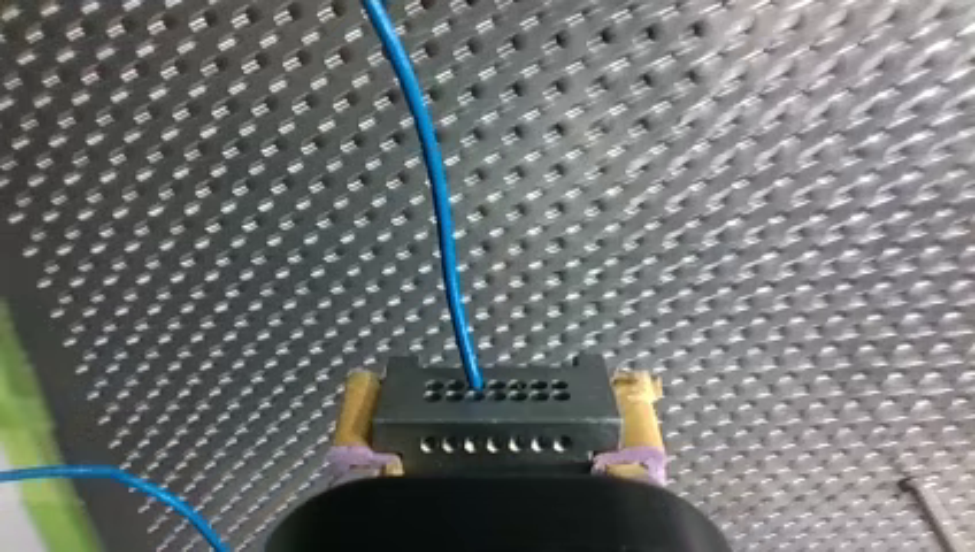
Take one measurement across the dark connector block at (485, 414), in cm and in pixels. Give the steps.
True span ≈ 4.0 cm
Endpoints: (373, 416), (617, 413)
Span in the image = √((617 − 373)² + (416 − 413)²) = 244 px
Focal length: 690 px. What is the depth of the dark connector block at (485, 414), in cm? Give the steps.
Depth = focal length × true span / span in the image = 690 × 4.0 / 244 = 11.3 cm
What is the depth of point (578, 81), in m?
0.320
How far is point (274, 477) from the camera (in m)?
0.464
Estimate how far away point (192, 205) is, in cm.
36.7
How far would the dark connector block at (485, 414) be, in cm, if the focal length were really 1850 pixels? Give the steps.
Depth = focal length × true span / span in the image = 1850 × 4.0 / 244 = 30.3 cm
